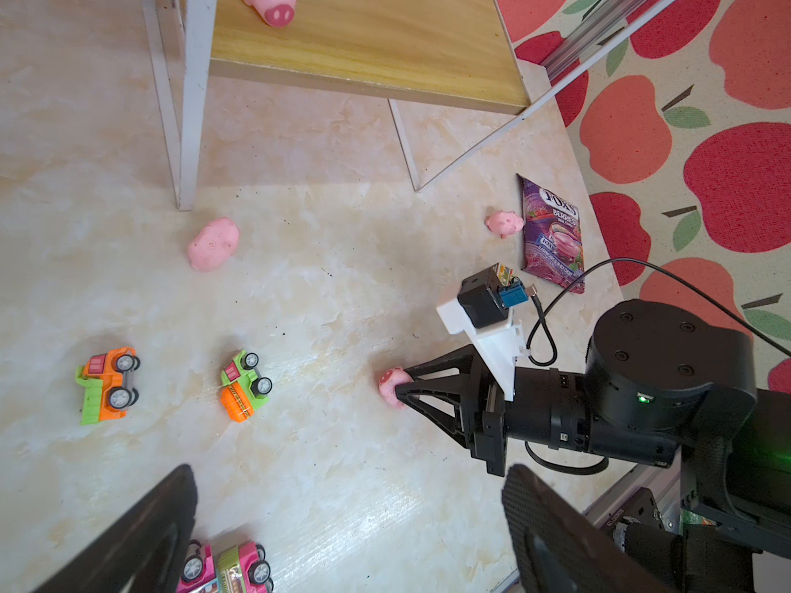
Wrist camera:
- Suppose the image is a map with north at the top. Is the orange truck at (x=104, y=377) north of the pink pig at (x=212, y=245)? Answer in JSON.
- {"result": "no"}
- As the wrist camera sees it, which direction, right or left, takes the gripper away from contact with the orange truck? Answer in JSON.
- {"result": "right"}
- Laying a cloth over one half of the frame, left or right, which half leaves the orange truck covered? Answer in JSON.
- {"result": "left"}
- Holding the gripper still, which way must the pink pig be shifted, left or right as the camera sees it, to end up at the gripper? Answer in JSON.
- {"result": "right"}
- If the image gets a direction arrow showing which way the gripper must move to reach the pink pig, does it point left or right? Answer in JSON.
- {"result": "left"}
